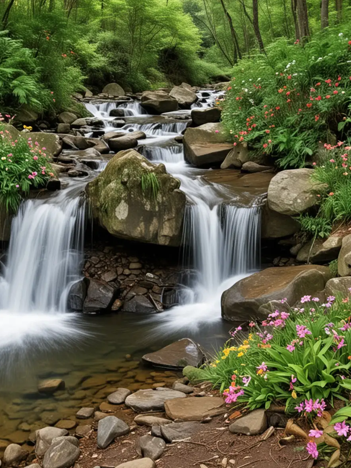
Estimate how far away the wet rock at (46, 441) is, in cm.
334.4
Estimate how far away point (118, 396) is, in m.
3.864
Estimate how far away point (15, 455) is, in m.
3.256
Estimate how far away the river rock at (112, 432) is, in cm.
313.5
